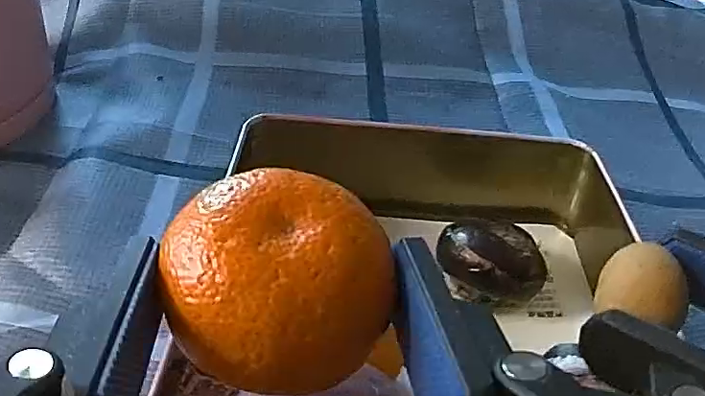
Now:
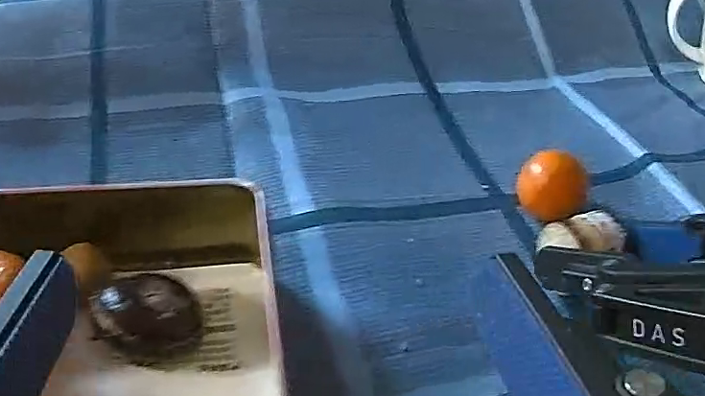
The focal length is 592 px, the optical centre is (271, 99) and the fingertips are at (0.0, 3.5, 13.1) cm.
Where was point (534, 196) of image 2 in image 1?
out of view
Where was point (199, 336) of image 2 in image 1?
[543, 280]
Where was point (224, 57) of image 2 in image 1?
[487, 42]
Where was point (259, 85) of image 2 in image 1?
[523, 72]
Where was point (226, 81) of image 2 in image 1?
[492, 64]
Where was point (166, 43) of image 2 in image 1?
[429, 20]
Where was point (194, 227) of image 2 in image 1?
[510, 186]
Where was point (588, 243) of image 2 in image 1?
out of view
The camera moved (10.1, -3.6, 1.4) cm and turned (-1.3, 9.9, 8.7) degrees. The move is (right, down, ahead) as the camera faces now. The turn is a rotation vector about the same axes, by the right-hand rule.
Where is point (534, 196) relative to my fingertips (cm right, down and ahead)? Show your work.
In image 1: out of view, so can't triangulate
Depth: about 26.4 cm
Right of the camera: about 12.7 cm
Down from the camera: about 4.7 cm
From the fingertips = (right, down, depth) - fingertips = (12.7, 4.7, 26.4) - (0.0, 3.5, 13.1) = (12.7, 1.2, 13.3) cm
Would the fingertips close on that exact spot? no
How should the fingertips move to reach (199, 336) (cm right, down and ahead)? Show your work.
In image 1: (543, 280)
Lens distortion: too large to triangulate
Depth: about 20.0 cm
Right of the camera: about -2.6 cm
Down from the camera: about 8.5 cm
From the fingertips = (right, down, depth) - fingertips = (-2.6, 8.5, 20.0) - (0.0, 3.5, 13.1) = (-2.6, 5.0, 6.9) cm
Would the fingertips close on that exact spot? no
